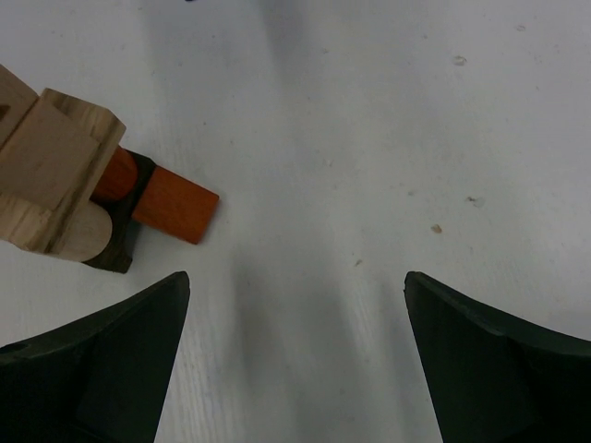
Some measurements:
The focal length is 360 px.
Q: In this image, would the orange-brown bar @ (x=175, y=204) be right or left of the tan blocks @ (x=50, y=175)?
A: right
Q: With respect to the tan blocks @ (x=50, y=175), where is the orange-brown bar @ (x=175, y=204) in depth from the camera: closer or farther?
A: farther
